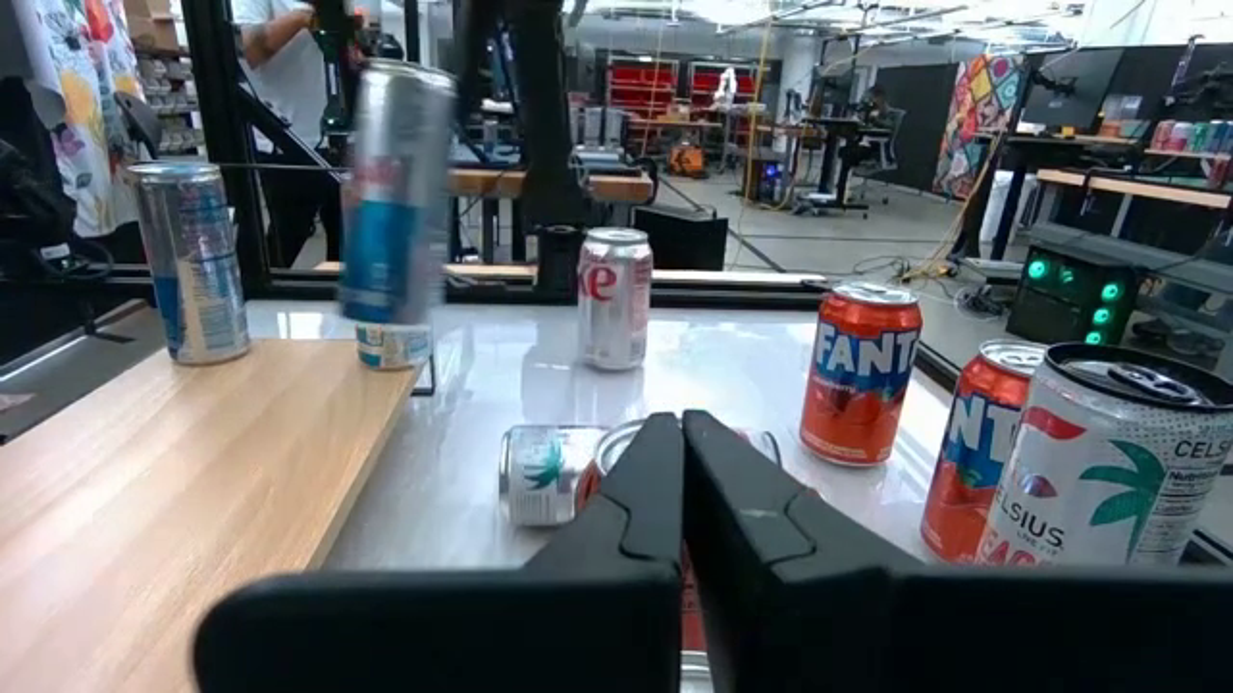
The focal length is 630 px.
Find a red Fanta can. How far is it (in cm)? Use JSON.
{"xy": [867, 337], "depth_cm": 40.8}
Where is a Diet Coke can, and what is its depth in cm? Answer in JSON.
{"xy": [613, 262], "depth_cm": 53.8}
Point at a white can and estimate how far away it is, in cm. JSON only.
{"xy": [1124, 441], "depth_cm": 19.8}
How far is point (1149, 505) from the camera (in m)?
0.20
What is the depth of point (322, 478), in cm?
30.3
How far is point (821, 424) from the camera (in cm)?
44.4
